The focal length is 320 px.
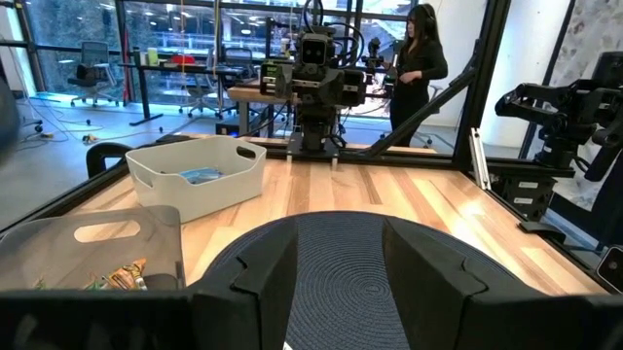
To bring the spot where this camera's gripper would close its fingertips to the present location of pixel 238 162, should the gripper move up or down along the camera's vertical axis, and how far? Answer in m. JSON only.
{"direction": "up", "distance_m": 0.049}

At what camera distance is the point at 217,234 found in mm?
437

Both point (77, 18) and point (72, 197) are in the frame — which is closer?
point (72, 197)

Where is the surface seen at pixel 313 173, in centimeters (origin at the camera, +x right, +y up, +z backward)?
(0.1, 1.0, -69.2)

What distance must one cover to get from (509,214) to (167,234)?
1.833 feet

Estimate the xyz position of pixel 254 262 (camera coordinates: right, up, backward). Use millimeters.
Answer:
(-13, -19, -72)

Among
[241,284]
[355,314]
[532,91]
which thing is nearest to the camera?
[241,284]

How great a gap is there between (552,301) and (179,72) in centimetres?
445.7

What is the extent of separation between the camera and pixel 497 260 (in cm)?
42.6

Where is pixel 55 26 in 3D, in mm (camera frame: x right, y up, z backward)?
(-3330, 1961, -4032)

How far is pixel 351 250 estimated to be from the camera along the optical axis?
16.64 inches

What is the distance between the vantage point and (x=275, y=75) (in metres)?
0.560

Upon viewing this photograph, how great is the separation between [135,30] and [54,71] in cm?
126.3

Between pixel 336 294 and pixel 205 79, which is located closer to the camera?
pixel 336 294

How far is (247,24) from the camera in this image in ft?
12.903

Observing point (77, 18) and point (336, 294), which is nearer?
point (336, 294)

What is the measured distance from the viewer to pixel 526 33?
11.126ft

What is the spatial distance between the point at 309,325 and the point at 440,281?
26.3cm

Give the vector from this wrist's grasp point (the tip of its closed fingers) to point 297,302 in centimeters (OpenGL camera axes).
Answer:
(-2.7, -11.0, -21.6)

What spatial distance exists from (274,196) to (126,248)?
275 mm

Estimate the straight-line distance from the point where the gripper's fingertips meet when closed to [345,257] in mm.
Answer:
311

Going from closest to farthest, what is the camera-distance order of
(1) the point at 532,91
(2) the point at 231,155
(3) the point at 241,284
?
(3) the point at 241,284, (2) the point at 231,155, (1) the point at 532,91

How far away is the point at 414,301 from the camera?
0.264 feet

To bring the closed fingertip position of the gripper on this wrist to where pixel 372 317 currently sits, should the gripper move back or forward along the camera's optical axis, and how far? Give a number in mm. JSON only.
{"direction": "forward", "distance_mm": 206}

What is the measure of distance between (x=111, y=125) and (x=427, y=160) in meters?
3.985

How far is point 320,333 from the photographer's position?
291mm

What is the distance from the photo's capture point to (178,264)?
33.8cm
